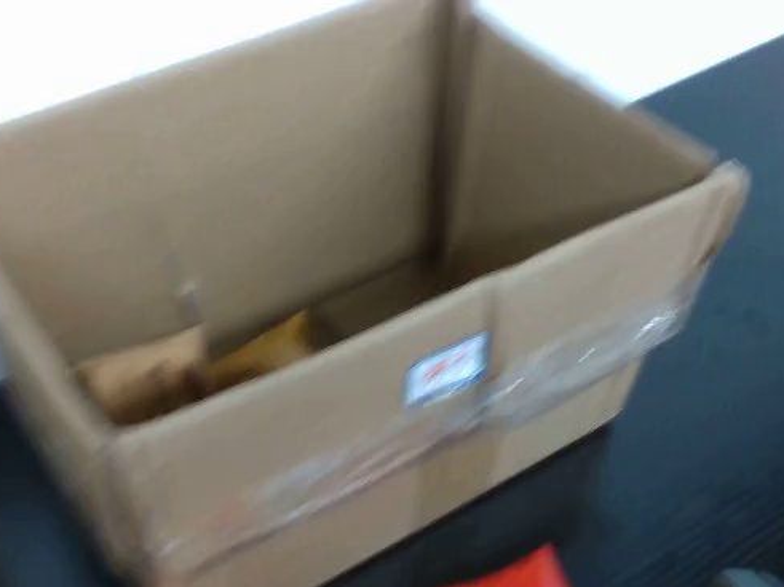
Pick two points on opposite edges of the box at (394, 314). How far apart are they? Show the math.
Actual span ≈ 25.9 cm
Endpoints: (243, 45), (491, 486)
Span in pixels = √((491 − 243)² + (486 − 45)²) = 506 px
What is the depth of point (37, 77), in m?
0.50
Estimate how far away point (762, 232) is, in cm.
71.3
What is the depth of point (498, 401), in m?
0.44
